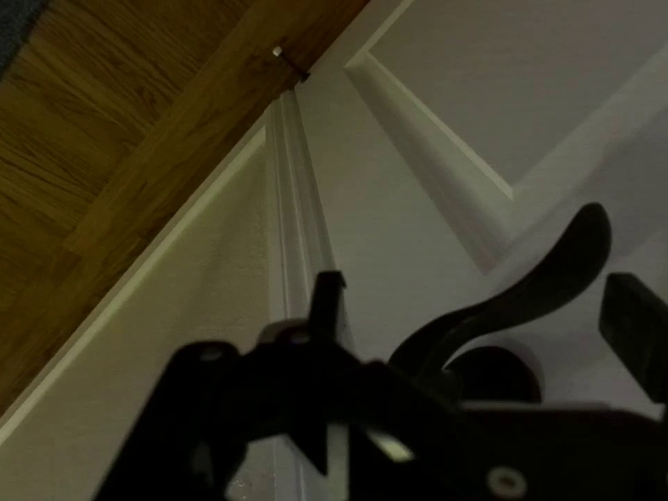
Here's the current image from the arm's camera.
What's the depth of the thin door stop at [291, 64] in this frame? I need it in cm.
About 99.7 cm from the camera.
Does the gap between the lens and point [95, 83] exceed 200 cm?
no
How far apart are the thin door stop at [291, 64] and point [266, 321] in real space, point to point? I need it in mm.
Just about 661 mm.
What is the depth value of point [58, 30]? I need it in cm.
Somewhere near 96.2 cm.
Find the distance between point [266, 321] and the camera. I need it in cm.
Close to 49.2 cm.
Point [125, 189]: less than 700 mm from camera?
no
